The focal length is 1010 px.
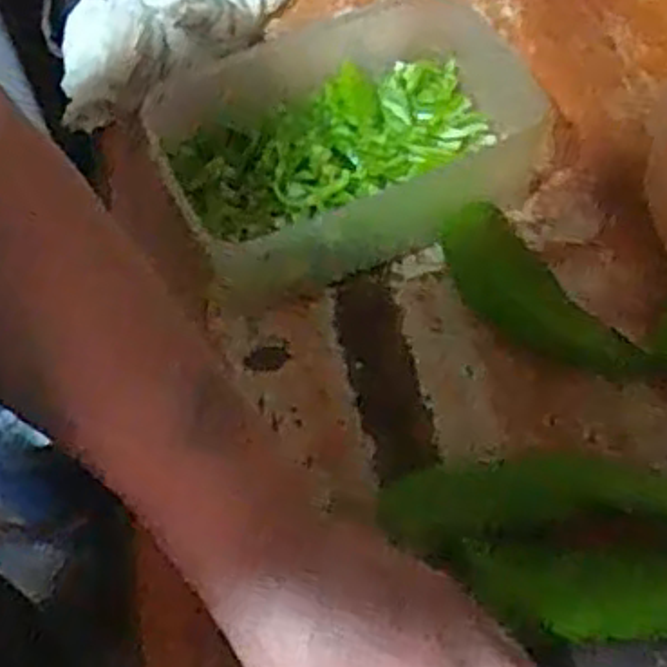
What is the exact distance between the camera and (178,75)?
2.139 ft

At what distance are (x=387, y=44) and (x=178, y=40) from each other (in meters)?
0.143

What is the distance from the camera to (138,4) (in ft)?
2.329

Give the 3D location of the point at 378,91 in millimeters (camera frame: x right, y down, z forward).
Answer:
(30, -161, 653)

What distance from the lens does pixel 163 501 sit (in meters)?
0.389

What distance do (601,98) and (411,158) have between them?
14.1 cm

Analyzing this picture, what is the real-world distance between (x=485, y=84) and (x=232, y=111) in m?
0.174

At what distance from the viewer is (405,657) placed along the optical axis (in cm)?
37.8

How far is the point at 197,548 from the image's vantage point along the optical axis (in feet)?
1.278

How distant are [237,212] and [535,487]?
22.9 centimetres

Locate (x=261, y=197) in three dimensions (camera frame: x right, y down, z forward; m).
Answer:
(-0.043, -0.081, 0.593)

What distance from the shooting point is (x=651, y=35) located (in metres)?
0.716

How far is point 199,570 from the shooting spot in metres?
0.391

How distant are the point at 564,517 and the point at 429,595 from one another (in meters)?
0.122

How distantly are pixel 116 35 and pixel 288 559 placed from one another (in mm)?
464

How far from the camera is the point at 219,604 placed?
1.284 feet

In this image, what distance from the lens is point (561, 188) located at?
0.638 m

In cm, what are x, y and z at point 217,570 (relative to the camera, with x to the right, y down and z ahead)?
(-4.3, 8.6, 38.9)
